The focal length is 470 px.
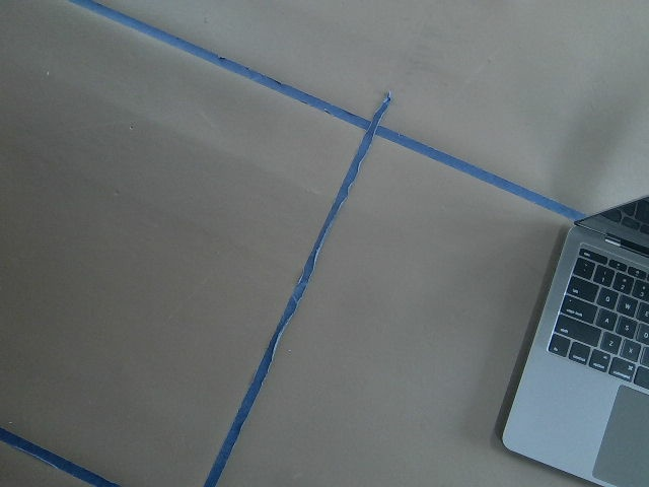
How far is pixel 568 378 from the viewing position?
42.3 centimetres

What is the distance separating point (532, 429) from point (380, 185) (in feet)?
0.849

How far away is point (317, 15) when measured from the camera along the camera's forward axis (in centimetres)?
46.9

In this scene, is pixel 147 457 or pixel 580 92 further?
pixel 580 92

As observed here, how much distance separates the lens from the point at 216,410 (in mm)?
421

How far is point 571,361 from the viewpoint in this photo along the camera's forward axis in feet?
1.392

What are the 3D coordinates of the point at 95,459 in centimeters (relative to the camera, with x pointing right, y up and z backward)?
(-20.2, -18.7, -41.4)

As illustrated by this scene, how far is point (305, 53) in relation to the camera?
0.464 meters

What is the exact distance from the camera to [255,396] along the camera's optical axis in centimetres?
42.3

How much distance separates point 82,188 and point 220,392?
0.756ft

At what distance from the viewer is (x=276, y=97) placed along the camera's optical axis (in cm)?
45.8

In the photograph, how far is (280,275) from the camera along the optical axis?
437mm

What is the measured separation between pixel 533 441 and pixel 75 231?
45.8 cm

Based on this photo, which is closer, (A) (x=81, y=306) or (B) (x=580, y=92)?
(A) (x=81, y=306)

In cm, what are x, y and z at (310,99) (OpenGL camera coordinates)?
(-1.4, 14.2, -45.8)

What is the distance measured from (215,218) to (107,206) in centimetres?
10.2

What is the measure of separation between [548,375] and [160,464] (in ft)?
1.158

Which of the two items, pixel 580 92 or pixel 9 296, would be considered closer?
pixel 9 296

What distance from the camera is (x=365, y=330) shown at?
1.415 ft

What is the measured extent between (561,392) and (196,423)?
0.327 meters

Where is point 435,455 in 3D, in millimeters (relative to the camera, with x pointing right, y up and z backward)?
(98, -185, -419)
